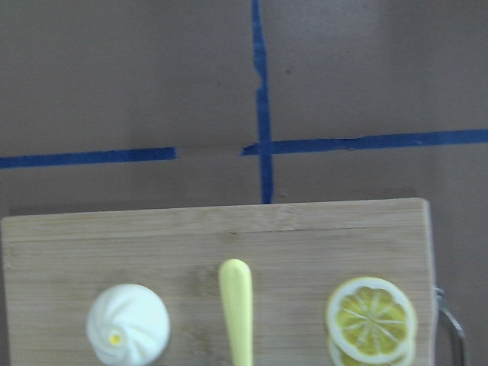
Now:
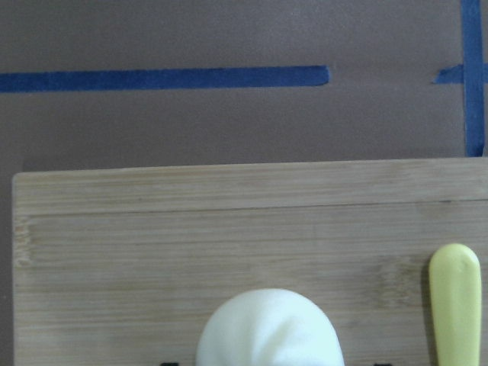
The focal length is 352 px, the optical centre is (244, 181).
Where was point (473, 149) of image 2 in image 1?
[265, 197]
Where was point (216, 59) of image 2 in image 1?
[109, 145]
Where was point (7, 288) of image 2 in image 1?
[5, 280]
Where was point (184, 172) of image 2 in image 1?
[87, 217]
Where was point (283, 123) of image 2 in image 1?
[149, 183]
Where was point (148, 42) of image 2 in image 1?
[71, 136]
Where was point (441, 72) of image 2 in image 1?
[245, 148]
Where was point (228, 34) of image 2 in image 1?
[116, 129]
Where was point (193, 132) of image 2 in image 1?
[98, 190]
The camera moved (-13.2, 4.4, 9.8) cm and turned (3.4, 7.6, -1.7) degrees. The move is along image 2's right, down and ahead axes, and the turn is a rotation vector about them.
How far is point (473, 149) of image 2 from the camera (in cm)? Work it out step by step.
Match in image 1: (265, 197)
Lens distortion: small
Without the rotation = (265, 197) rotated by (-3.4, -7.6, 1.7) degrees = (217, 218)
Disparity in x = 217 - 473 = -256 px
Pixels from centre = 217 - 244 = -27 px
Depth = (focal length * move right - pixels from centre * move ahead) / disparity = (352 * (-13.2) - (-27) * 9.8) / (-256) = (-4646.4 - (-264.6)) / (-256) = -4381.8 / (-256) = 17.1 cm
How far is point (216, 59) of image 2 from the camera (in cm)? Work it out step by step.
Match in image 1: (109, 145)
Lens distortion: small
Without the rotation = (109, 145) rotated by (-3.4, -7.6, 1.7) degrees = (54, 160)
Disparity in x = 54 - 216 = -162 px
Pixels from centre = 54 - 244 = -190 px
Depth = (focal length * move right - pixels from centre * move ahead) / disparity = (352 * (-13.2) - (-190) * 9.8) / (-162) = (-4646.4 - (-1862)) / (-162) = -2784.4 / (-162) = 17.2 cm
